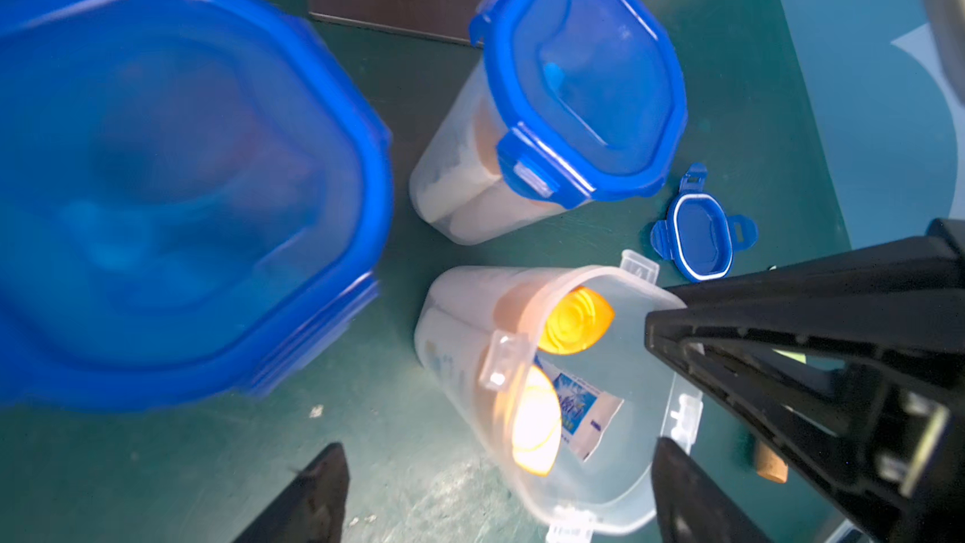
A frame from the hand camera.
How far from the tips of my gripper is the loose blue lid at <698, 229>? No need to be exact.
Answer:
33 centimeters.
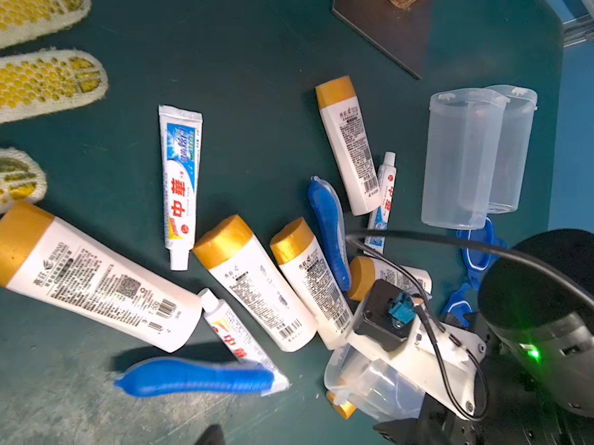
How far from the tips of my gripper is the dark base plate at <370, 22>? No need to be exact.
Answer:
36 centimeters.
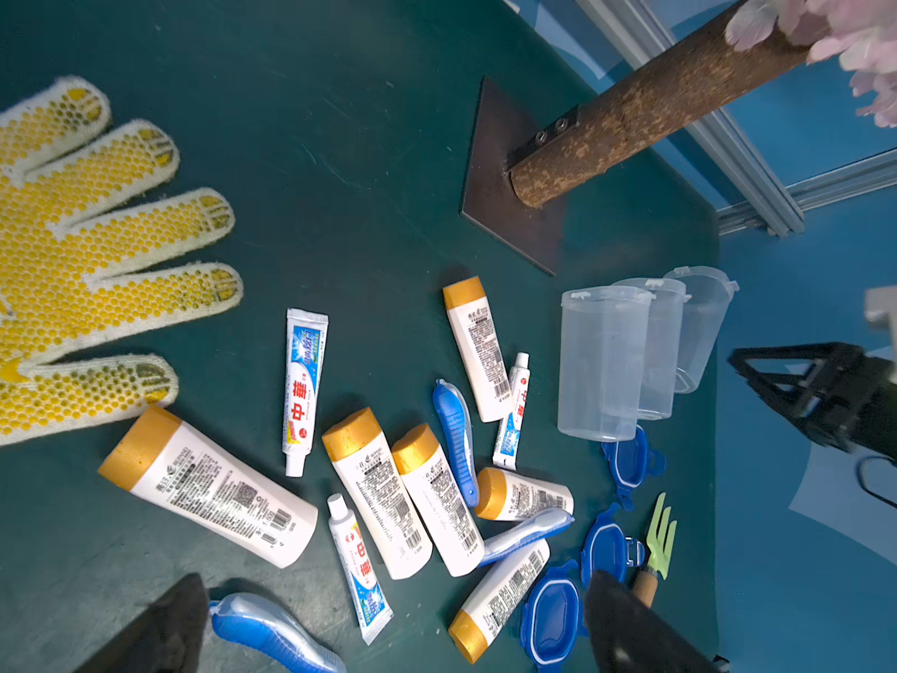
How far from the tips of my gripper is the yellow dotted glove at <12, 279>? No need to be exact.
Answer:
23 centimeters.
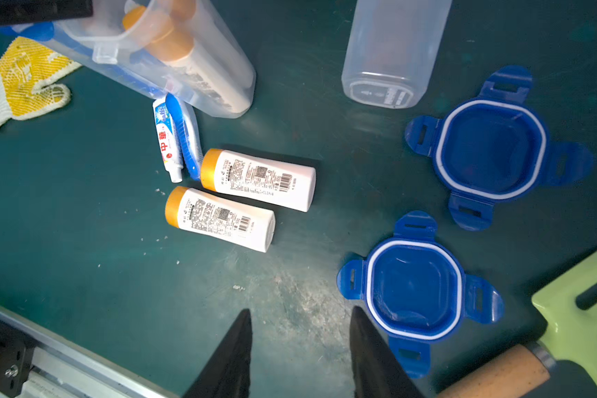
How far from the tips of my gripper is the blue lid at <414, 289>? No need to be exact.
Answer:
16 centimeters.
